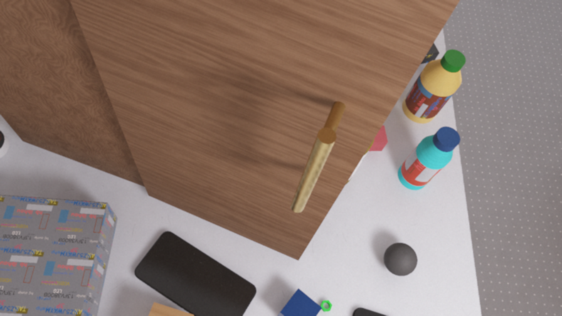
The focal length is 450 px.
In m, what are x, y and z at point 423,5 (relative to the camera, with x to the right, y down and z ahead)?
(0.062, -0.066, 0.194)

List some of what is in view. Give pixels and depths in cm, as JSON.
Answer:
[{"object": "ball", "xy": [400, 259], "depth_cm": 55.9}, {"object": "phone", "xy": [194, 279], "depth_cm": 55.1}, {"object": "bottle", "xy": [434, 87], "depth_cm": 62.8}]

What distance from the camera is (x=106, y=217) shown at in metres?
0.53

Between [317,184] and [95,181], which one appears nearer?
[317,184]

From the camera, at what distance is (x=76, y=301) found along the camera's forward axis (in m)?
0.48

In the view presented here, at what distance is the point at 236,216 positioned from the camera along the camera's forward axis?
529 mm

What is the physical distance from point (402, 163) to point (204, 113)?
385 millimetres

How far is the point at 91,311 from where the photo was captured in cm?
50.5

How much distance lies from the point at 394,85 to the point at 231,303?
1.282ft

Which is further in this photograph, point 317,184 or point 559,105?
point 559,105

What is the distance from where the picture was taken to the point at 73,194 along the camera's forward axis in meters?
0.59

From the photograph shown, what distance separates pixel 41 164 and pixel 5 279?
176 millimetres

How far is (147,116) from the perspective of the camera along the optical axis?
394 mm

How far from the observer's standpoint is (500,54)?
6.769 feet

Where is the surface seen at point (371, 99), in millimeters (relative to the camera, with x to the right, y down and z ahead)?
(52, -34, 258)

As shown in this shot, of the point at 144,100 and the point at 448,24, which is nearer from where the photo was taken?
the point at 144,100

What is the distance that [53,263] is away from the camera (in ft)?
1.61

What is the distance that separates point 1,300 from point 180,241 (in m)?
0.20
